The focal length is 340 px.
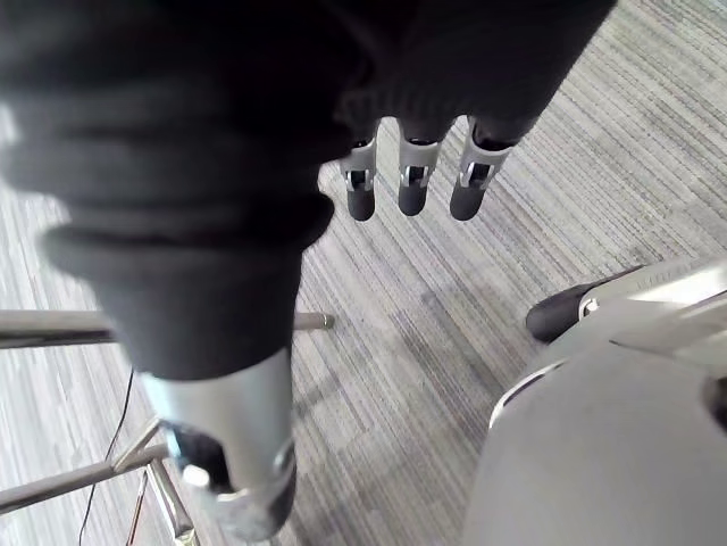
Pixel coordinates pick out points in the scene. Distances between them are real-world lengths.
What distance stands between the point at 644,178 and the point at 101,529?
151.7 centimetres

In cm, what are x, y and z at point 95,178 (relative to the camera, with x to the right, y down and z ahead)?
(-3.5, -1.5, 4.6)

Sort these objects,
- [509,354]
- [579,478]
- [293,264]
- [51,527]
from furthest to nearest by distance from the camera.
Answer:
[51,527] → [509,354] → [579,478] → [293,264]

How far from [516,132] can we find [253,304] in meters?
0.089

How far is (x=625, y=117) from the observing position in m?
0.535

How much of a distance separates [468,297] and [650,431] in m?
0.529

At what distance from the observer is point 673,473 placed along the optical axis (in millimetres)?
81

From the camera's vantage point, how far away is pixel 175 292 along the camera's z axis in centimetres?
5.6

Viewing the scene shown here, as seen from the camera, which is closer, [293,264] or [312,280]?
[293,264]

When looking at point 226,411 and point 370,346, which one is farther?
point 370,346

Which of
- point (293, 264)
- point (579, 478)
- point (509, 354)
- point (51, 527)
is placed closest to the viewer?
point (293, 264)

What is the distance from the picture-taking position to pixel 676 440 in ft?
0.289

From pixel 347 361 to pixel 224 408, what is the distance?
0.630 metres

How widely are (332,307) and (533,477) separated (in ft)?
2.049

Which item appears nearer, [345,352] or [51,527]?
[345,352]

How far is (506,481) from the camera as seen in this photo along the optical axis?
0.115 metres

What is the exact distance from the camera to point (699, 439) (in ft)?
0.279

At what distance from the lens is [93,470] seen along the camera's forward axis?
61.4cm

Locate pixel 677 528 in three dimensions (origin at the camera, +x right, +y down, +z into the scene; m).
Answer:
(0.069, 0.051, 0.071)

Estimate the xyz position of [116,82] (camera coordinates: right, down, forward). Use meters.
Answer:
(-0.028, -0.024, 0.040)

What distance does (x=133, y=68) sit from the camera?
0.129ft

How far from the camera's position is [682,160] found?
50.0cm

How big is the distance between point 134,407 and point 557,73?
45.10 inches
